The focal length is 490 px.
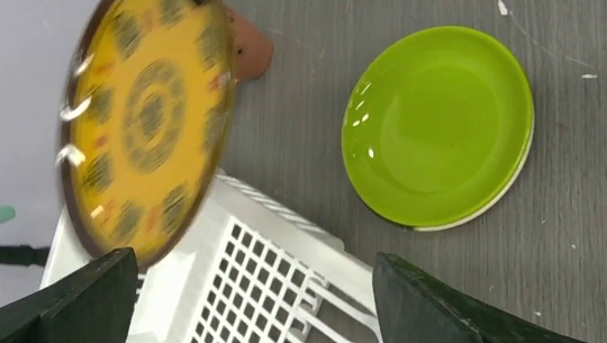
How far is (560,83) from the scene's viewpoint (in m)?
0.34

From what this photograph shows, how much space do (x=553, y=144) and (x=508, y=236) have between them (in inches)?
2.70

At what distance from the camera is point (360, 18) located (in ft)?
1.52

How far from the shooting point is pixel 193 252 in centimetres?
51.9

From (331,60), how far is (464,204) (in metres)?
0.20

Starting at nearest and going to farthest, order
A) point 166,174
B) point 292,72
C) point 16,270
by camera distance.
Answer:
point 166,174
point 292,72
point 16,270

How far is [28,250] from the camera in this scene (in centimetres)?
51.5

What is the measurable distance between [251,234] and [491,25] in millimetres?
283

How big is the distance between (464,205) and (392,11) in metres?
0.19

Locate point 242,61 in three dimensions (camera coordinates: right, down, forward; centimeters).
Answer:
(-6.4, -11.3, 50.4)

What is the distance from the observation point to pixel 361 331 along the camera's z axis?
15.96 inches

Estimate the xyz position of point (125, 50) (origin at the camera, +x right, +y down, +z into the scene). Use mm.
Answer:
(-94, -64, 253)

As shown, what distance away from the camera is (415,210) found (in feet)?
1.24

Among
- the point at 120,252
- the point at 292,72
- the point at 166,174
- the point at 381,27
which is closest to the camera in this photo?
the point at 120,252

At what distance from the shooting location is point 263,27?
550 millimetres

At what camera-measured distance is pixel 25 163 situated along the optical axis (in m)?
0.64

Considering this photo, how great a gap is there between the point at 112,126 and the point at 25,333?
0.19 m

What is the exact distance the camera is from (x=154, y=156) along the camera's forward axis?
9.02 inches

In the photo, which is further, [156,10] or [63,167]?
[63,167]

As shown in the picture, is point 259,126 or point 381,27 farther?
point 259,126

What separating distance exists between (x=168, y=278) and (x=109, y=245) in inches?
12.72

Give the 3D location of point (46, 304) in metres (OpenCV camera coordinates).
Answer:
(-0.051, 0.026, 0.091)

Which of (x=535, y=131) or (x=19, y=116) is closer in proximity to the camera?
(x=535, y=131)
